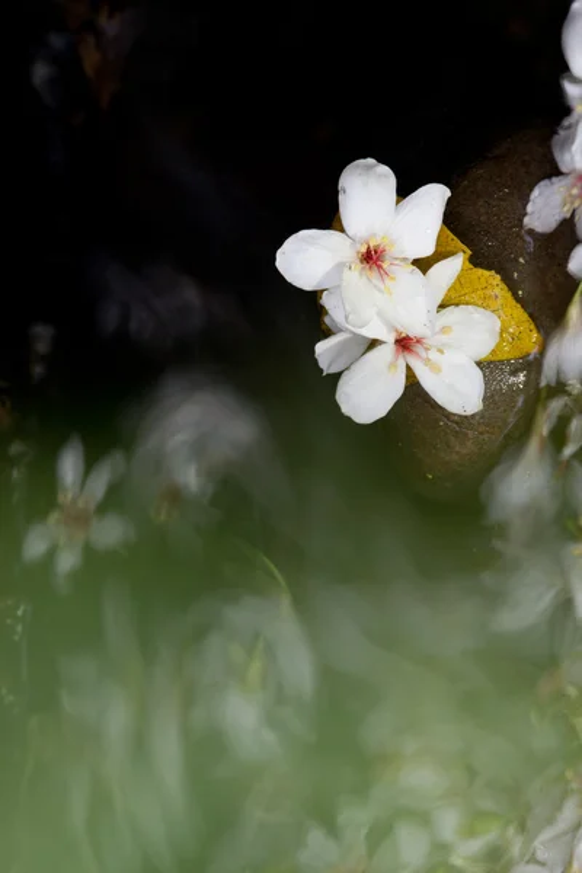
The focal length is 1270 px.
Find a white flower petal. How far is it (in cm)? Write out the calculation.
Pixel: (371, 384)
Edge pixels: (349, 416), (395, 349)
Apparent size = √((395 − 349)² + (416 − 349)²) = 81 px
Real size ≈ 2.3 cm
Depth = focal length × real size / apparent size = 1270 × 2.3 / 81 = 36.1 cm
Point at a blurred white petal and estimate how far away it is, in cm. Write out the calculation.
Pixel: (70, 466)
Edge pixels: (69, 493), (73, 435)
Apparent size = √((73 − 69)² + (493 − 435)²) = 58 px
Real size ≈ 2.2 cm
Depth = focal length × real size / apparent size = 1270 × 2.2 / 58 = 48.2 cm
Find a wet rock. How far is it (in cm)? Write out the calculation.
Pixel: (539, 293)
Edge pixels: (451, 496), (536, 130)
Apparent size = √((536 − 451)² + (496 − 130)²) = 376 px
Real size ≈ 11.5 cm
Depth = focal length × real size / apparent size = 1270 × 11.5 / 376 = 38.8 cm
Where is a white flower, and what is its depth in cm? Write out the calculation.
Pixel: (415, 352)
Edge pixels: (339, 380), (498, 329)
Apparent size = √((498 − 339)² + (380 − 329)²) = 167 px
Real size ≈ 4.8 cm
Depth = focal length × real size / apparent size = 1270 × 4.8 / 167 = 36.5 cm
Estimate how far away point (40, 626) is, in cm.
47.1
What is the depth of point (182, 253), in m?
0.484
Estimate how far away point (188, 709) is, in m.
0.468
